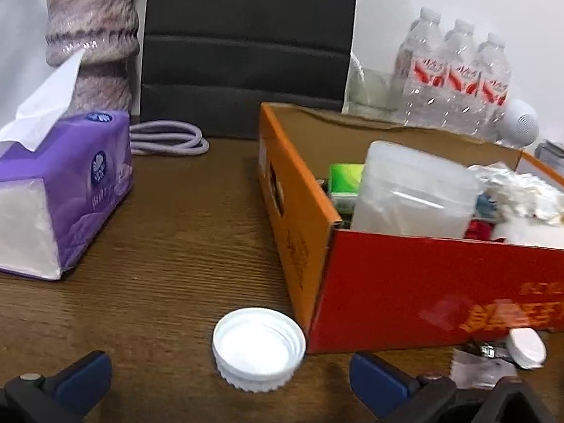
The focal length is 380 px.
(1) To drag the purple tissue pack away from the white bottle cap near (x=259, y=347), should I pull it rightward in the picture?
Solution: No
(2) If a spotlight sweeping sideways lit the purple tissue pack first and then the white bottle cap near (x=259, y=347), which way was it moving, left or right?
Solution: Right
